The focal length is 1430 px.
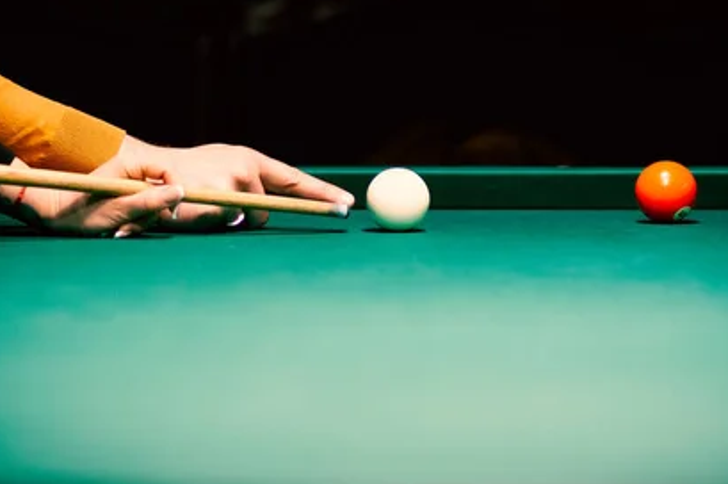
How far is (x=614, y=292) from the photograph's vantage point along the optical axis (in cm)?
233

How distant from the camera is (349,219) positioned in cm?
381

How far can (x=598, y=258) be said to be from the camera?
284cm

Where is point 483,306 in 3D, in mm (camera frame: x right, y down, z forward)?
(179, 98, 2157)

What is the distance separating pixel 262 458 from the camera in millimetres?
1186

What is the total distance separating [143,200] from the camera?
3.10 meters

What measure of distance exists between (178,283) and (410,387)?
964 millimetres

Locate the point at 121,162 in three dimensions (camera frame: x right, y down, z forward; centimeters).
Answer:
(-56, -18, 328)

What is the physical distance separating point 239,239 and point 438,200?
99 cm

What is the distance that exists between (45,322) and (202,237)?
1.36 meters

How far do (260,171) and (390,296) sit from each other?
4.27 ft

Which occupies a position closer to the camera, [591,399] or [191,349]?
[591,399]

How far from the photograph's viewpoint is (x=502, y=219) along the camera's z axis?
3774 mm

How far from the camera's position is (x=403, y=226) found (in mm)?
3450

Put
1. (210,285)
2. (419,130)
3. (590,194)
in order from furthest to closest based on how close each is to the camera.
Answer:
(419,130) > (590,194) > (210,285)

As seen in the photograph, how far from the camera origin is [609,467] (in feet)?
3.85

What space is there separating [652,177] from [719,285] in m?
1.23

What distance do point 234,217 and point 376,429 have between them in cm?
219

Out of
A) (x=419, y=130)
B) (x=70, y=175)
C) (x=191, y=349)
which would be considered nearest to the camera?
(x=191, y=349)

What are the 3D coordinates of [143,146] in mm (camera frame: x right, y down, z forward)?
(-520, -224, 3365)

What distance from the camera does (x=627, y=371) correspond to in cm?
163

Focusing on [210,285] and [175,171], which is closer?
[210,285]
